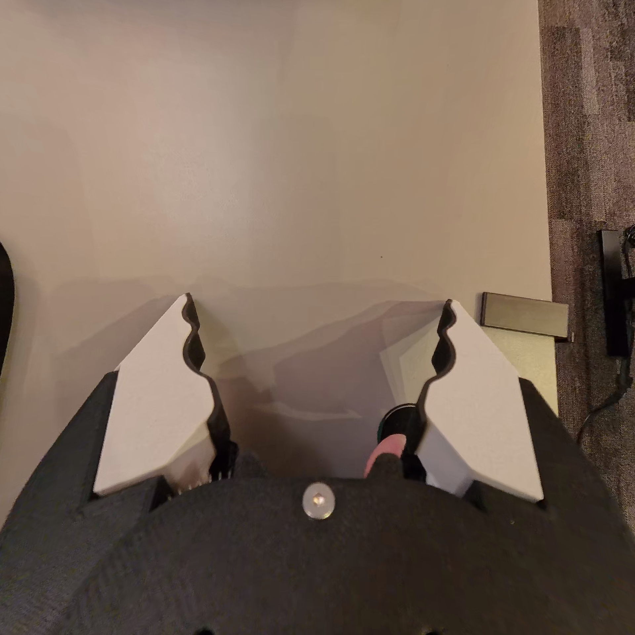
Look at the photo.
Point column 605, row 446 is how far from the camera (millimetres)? It's about 1128 mm away.
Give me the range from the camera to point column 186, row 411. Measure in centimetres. 7 cm, roughly.
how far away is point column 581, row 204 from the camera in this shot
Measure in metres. 1.23 m, roughly.
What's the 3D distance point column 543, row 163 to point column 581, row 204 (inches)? Around 63 in, point to point.
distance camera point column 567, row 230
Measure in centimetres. About 122 cm.
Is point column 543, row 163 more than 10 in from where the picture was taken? no
